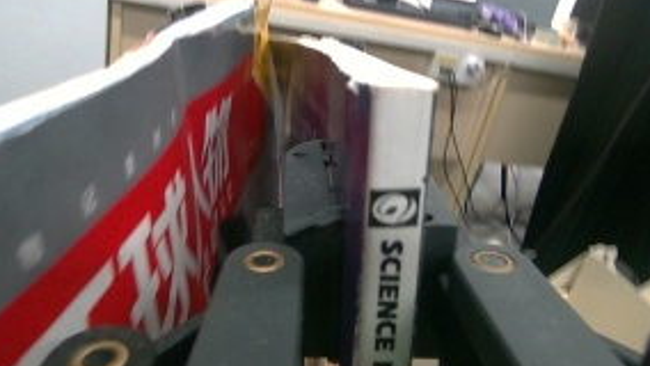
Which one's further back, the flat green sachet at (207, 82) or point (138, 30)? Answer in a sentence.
I don't see any flat green sachet in this image.
